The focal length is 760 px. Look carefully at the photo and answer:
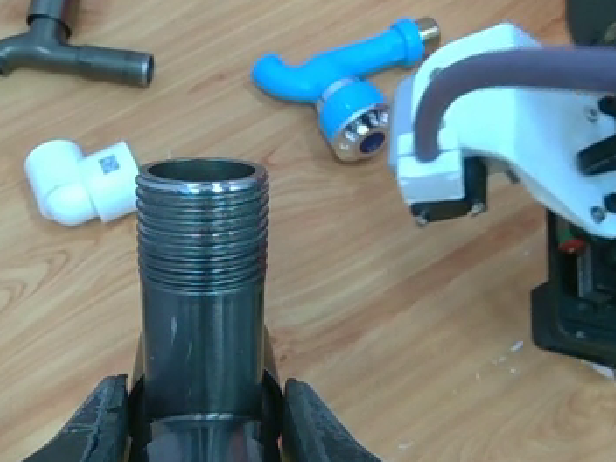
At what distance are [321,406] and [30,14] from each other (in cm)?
41.0

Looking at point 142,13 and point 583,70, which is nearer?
point 583,70

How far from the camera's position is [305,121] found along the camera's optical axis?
1.503 feet

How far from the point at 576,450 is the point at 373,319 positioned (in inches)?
4.56

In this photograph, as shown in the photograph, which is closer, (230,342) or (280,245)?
(230,342)

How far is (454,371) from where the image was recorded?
389 millimetres

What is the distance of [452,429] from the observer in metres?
0.375

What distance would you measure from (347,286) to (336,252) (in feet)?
0.067

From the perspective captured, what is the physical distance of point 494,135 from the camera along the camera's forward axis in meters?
0.241

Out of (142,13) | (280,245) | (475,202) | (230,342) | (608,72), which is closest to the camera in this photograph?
(230,342)

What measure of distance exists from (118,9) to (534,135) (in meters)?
0.334

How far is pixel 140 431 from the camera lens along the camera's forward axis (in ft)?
0.385

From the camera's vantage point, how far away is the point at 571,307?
26.0cm

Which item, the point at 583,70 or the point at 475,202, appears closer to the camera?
the point at 583,70

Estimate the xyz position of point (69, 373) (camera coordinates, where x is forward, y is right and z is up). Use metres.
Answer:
(0.379, -0.125, -0.074)

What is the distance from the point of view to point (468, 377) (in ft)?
1.275

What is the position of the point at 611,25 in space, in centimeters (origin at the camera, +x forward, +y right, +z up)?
(18.5, 6.8, 4.6)

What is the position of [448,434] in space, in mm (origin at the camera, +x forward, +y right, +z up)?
(374, 68, -101)

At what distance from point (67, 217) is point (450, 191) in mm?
232

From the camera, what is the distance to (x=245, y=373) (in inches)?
4.55

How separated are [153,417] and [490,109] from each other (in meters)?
0.165

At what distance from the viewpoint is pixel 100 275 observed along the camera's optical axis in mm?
406

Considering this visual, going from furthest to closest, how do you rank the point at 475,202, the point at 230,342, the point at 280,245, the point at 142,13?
the point at 142,13 → the point at 280,245 → the point at 475,202 → the point at 230,342
